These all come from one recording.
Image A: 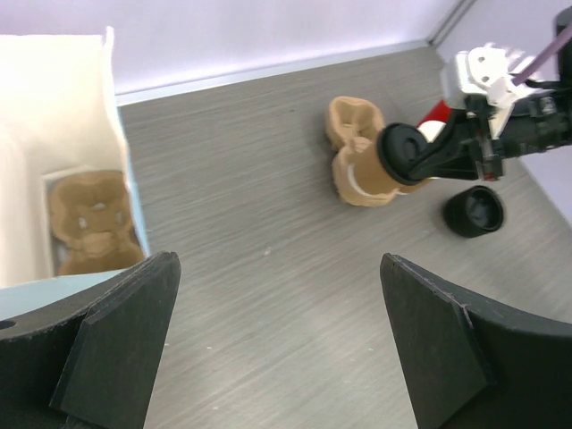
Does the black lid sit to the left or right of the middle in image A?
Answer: Right.
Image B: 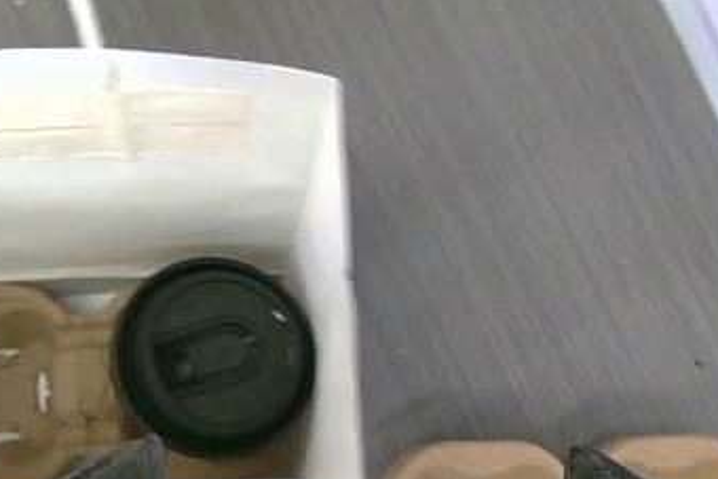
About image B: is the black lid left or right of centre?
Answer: Left.
